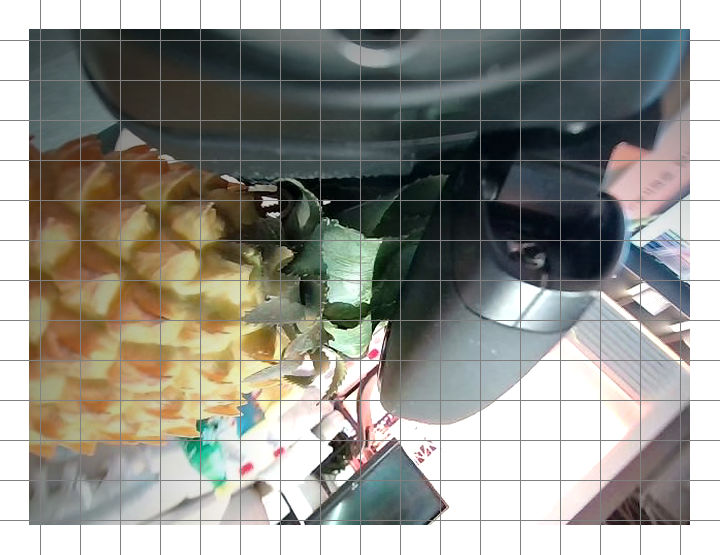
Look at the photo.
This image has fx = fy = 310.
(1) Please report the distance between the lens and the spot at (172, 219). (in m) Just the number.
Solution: 0.085
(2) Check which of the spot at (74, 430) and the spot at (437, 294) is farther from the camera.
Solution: spot at (74, 430)
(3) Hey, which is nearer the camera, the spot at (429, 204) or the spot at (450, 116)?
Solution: spot at (450, 116)
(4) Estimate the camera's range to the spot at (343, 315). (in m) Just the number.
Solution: 0.089
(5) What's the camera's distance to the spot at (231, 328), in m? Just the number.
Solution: 0.086
